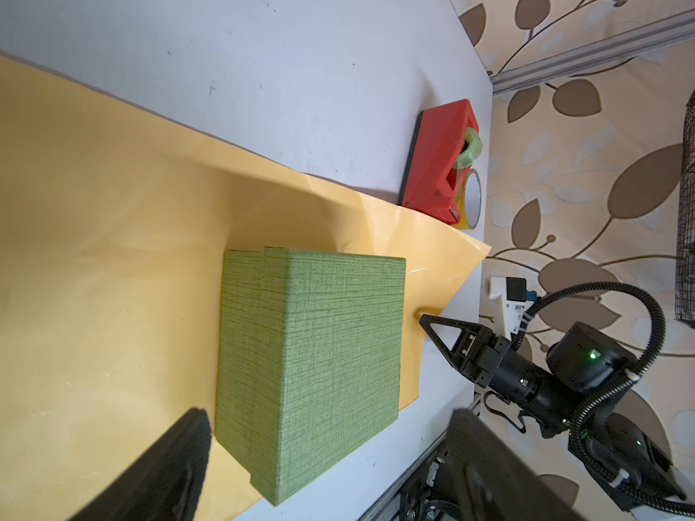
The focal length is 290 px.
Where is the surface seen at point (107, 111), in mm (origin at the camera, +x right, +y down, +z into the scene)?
(-128, -74, 146)

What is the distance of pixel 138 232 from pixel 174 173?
40 mm

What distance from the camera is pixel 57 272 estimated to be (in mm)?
134

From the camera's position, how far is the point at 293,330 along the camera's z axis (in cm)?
15.6

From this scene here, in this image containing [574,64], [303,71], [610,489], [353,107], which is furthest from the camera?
[574,64]

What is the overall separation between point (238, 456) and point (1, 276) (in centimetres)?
14.9

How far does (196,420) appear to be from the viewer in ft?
0.272

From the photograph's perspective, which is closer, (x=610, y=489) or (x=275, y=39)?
(x=275, y=39)

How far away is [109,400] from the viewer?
0.153m

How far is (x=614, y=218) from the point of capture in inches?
24.65

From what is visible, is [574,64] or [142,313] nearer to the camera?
[142,313]

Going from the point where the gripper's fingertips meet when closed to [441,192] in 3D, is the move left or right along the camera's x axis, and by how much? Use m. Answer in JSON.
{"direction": "right", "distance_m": 0.123}

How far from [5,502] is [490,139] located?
92.6cm

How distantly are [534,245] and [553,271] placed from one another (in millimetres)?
67

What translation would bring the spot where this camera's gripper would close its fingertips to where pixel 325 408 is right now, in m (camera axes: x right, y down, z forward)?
(-0.008, 0.034, 0.084)

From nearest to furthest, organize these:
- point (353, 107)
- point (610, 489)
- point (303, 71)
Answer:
point (303, 71) → point (353, 107) → point (610, 489)

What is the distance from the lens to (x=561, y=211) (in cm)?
68.0

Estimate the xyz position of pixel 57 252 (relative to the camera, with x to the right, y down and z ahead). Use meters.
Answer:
(-0.143, -0.004, 0.134)

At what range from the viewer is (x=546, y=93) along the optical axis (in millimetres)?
707

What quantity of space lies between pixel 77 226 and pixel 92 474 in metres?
0.124

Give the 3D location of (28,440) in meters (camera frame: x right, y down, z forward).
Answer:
(-0.152, 0.080, 0.129)

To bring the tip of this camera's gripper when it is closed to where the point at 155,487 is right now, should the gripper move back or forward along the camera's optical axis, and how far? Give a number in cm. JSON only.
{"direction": "back", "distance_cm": 3.0}

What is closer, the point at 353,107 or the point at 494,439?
the point at 494,439

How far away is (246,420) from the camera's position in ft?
0.568

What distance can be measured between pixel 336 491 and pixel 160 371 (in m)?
0.244

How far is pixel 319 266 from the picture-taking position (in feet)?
0.553

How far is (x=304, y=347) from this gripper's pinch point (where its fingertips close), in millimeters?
71
